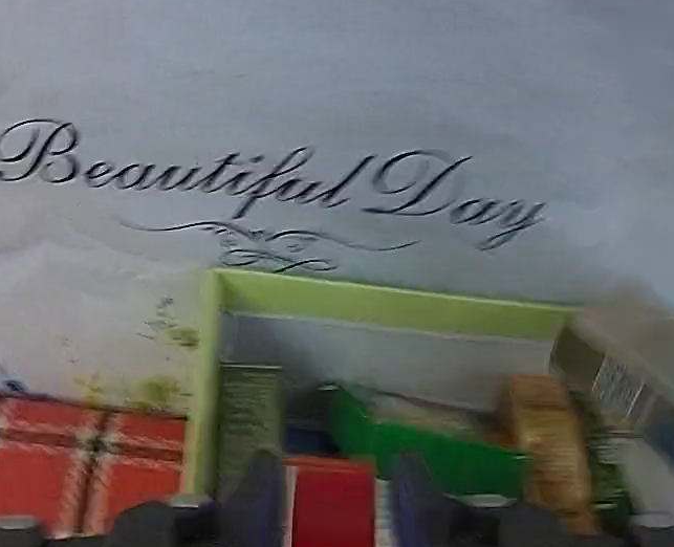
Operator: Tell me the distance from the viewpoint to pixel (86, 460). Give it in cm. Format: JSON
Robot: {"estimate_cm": 29.7}
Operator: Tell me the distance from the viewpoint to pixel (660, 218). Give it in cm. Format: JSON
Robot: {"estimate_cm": 24.2}
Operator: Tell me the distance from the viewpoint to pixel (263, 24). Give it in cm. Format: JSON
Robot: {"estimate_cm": 19.4}
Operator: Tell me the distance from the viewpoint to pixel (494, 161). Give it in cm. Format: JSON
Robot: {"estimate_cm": 22.7}
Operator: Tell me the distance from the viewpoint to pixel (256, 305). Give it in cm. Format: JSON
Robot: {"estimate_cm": 26.5}
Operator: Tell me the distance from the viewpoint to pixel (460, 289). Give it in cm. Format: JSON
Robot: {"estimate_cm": 26.6}
